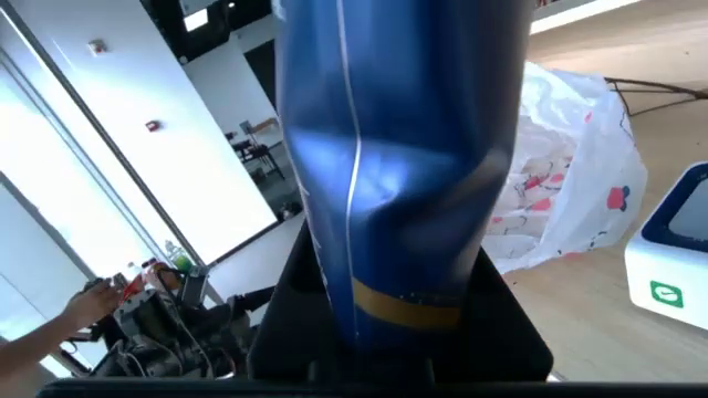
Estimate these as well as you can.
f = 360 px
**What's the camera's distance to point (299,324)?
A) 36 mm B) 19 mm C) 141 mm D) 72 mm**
D)

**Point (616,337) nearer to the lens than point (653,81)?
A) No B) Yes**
B)

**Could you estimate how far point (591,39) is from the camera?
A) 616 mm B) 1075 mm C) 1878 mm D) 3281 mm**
A)

